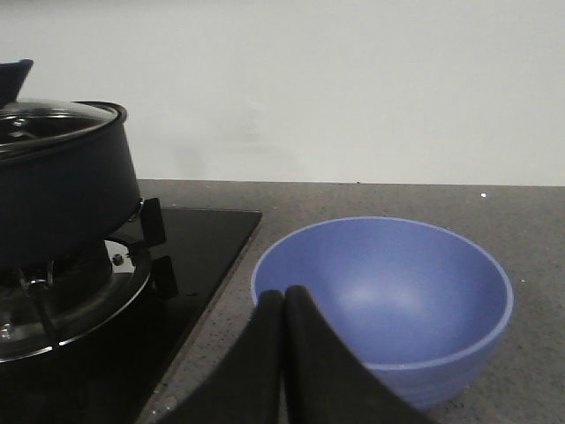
Give me the direct distance from the bowl at x=388, y=299 to the pot at x=63, y=190.
a. 12 cm b. 24 cm
b. 24 cm

Tell me the distance from the viewpoint to the pot at x=63, y=190.
a. 64 cm b. 29 cm c. 95 cm d. 43 cm
b. 29 cm

I need to know: is the bowl at x=388, y=299 over 40 cm from the camera?
a. No b. Yes
a. No

How far away does the spot at x=18, y=255 sit from the point where this was shot?
a. 29 cm b. 62 cm c. 287 cm d. 134 cm
a. 29 cm

